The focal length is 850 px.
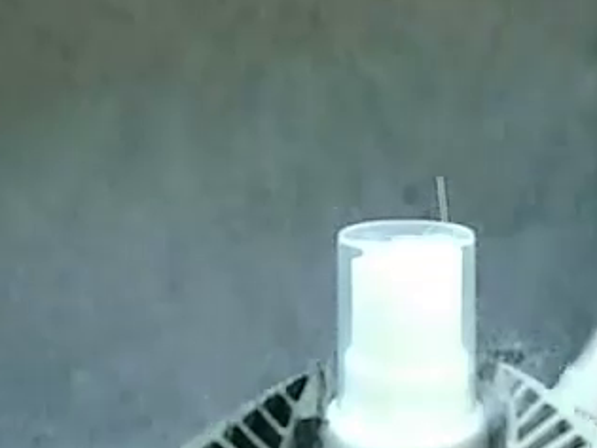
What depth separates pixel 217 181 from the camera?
416 mm

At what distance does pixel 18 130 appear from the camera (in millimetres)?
457

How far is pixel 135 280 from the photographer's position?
406mm

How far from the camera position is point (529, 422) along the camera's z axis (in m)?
0.115

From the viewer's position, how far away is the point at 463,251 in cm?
12.1

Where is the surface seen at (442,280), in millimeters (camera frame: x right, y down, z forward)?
(20, 8, 119)

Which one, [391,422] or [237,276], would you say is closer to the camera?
[391,422]

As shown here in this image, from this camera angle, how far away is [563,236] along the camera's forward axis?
36.4 cm

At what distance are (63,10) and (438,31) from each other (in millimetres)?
205

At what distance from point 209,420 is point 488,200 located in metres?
0.156

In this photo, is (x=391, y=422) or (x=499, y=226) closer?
(x=391, y=422)

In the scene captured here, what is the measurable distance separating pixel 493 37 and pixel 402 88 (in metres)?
0.050

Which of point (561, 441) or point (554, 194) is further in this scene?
point (554, 194)

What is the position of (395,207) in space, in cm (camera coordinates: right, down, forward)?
(4.4, -0.7, 38.8)

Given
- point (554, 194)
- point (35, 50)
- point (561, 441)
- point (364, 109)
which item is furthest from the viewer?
point (35, 50)

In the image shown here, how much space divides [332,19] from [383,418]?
0.342m

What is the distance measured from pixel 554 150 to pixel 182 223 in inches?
6.92

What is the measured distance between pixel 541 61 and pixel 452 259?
1.005 ft

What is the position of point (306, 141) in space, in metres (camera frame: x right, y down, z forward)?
(0.004, -0.039, 0.413)

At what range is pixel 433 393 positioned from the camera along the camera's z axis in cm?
11.9

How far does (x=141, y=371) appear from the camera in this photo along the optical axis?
0.387 metres

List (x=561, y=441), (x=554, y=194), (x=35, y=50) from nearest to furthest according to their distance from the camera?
(x=561, y=441) < (x=554, y=194) < (x=35, y=50)

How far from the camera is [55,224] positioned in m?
0.428
